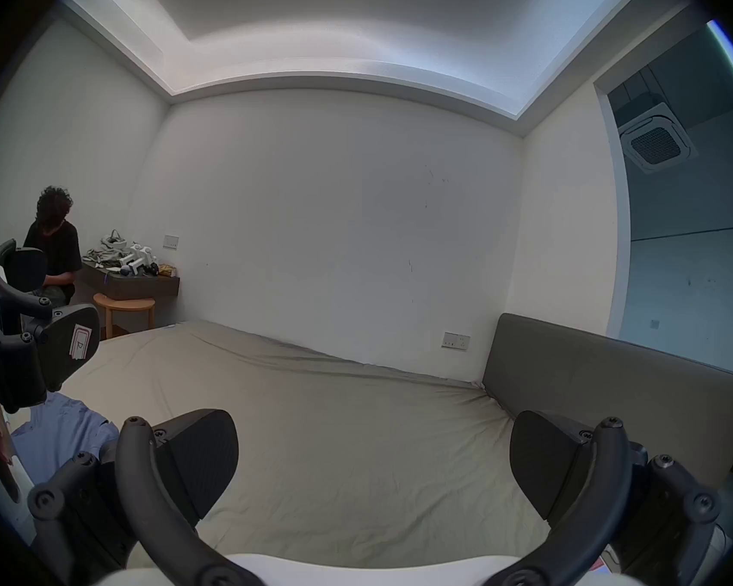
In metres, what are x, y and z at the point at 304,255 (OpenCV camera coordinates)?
(-0.387, -0.233, 1.469)

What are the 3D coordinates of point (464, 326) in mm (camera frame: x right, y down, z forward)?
(621, 214, 1455)

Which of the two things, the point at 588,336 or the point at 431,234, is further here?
the point at 431,234

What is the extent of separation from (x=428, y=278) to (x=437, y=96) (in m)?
1.291

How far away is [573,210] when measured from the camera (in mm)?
885

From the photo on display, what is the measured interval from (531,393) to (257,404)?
117.0 cm

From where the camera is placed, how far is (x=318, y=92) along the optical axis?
1421 mm

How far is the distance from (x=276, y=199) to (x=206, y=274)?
725 millimetres

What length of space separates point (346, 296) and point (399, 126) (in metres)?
1.211

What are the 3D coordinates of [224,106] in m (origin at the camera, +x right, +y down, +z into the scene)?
(-1.225, -1.576, 1.443)

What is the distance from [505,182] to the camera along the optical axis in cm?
140.7

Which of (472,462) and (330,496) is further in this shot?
(472,462)

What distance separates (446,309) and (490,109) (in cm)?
145.5

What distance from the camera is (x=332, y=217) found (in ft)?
4.776

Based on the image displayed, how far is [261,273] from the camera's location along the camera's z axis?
4.860 ft

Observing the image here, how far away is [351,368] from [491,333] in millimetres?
928

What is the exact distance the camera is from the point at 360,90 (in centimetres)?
139.1

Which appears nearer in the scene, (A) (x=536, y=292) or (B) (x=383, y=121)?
(A) (x=536, y=292)

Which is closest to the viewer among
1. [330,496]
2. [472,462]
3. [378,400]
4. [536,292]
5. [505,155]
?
[330,496]

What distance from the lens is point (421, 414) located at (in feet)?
3.117

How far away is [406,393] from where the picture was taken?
3.748ft

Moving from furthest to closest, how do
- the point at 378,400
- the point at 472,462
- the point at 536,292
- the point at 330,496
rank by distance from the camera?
the point at 536,292 > the point at 378,400 > the point at 472,462 > the point at 330,496

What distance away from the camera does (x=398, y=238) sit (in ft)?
4.753
